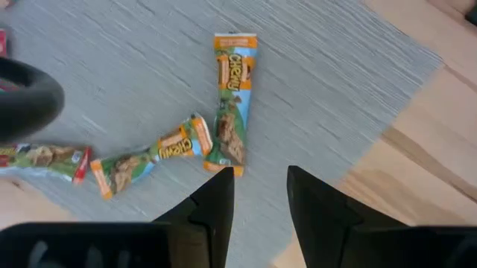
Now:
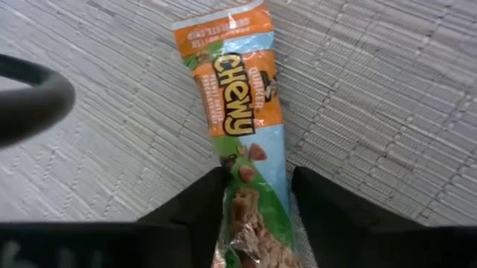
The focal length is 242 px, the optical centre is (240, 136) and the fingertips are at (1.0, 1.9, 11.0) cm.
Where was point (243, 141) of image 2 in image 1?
[233, 93]
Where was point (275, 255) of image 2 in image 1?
[235, 142]
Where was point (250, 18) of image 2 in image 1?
[248, 40]
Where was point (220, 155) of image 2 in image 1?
[221, 97]
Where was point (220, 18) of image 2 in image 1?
[235, 36]
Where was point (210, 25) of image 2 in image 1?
[231, 38]
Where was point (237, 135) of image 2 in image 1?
[231, 90]
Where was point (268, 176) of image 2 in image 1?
[240, 109]
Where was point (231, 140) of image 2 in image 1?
[228, 91]
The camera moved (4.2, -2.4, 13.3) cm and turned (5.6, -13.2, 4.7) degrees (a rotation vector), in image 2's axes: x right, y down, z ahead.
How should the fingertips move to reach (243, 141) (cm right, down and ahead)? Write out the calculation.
Match in image 1: (233, 93)
Lens distortion: small
With the camera's turn undone = (233, 93) rotated by (-5.6, 13.2, -4.7) degrees = (287, 115)
Shift in x = 287 - 243 = 44 px
Pixels from centre = 287 - 240 = 47 px
Depth = (focal length * move right - pixels from centre * move ahead) / shift = (242 * 4.2 - 47 * 13.3) / 44 = (1016.4 - 625.1) / 44 = 391.3 / 44 = 8.9 cm
Right of the camera = (x - centre x) * depth / focal length = (243 - 240) * 8.9 / 242 = 0.1 cm
Down from the camera = (y - centre y) * depth / focal length = (141 - 136) * 8.9 / 242 = 0.2 cm
Offset = (right, down, depth) - fingertips = (0.1, 0.2, 8.9) - (1.0, 1.9, 11.0) = (-0.9, -1.7, -2.1) cm
Between the fingers? no
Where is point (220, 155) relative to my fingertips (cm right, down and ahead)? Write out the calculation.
Match in image 1: (221, 97)
Lens distortion: small
With the camera's turn undone = (221, 97) rotated by (-5.6, 13.2, -4.7) degrees = (275, 120)
Shift in x = 275 - 220 = 55 px
Pixels from centre = 275 - 240 = 35 px
Depth = (focal length * move right - pixels from centre * move ahead) / shift = (242 * 4.2 - 35 * 13.3) / 55 = (1016.4 - 465.5) / 55 = 550.9 / 55 = 10.0 cm
Right of the camera = (x - centre x) * depth / focal length = (220 - 240) * 10.0 / 242 = -0.8 cm
Down from the camera = (y - centre y) * depth / focal length = (155 - 136) * 10.0 / 242 = 0.8 cm
Offset = (right, down, depth) - fingertips = (-0.8, 0.8, 10.0) - (1.0, 1.9, 11.0) = (-1.8, -1.1, -1.0) cm
Between the fingers? maybe
